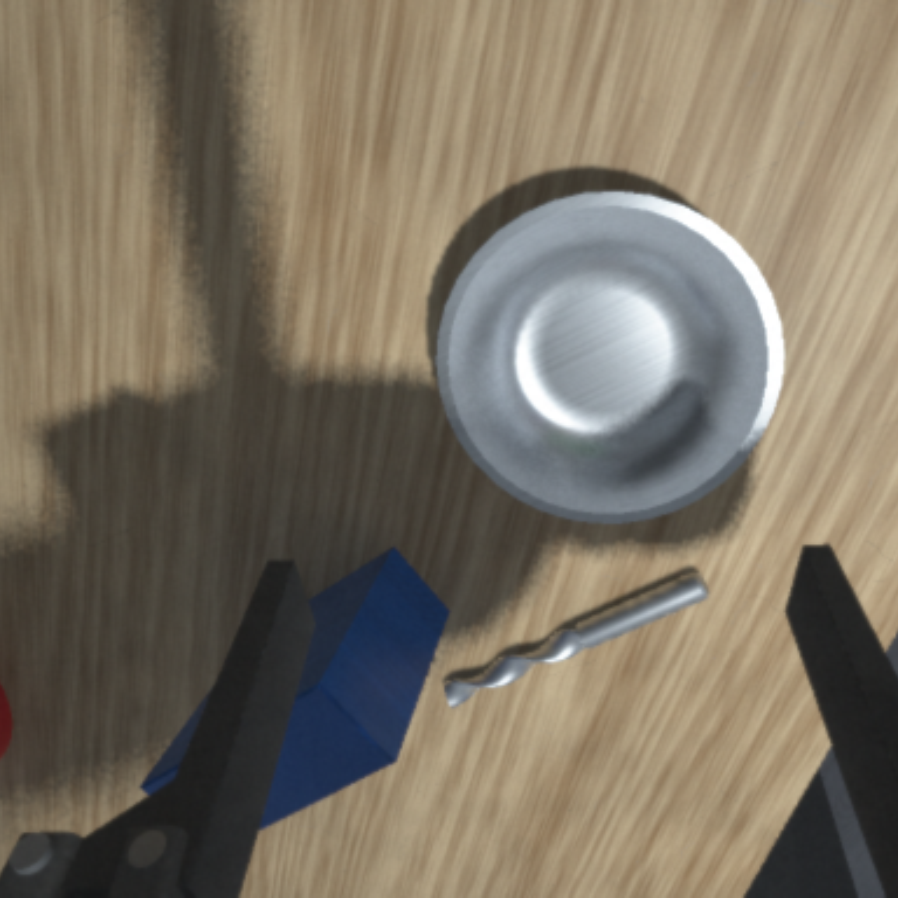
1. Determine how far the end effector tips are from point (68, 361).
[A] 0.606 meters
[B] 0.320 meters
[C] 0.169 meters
C
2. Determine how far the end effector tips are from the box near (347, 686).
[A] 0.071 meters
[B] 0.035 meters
A
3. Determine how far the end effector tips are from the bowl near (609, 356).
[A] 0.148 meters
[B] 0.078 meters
B
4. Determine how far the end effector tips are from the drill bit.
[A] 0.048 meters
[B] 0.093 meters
B
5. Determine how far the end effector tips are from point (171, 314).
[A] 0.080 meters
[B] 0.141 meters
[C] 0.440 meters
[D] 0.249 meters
B
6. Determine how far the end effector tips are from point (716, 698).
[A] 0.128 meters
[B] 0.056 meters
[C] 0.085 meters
A
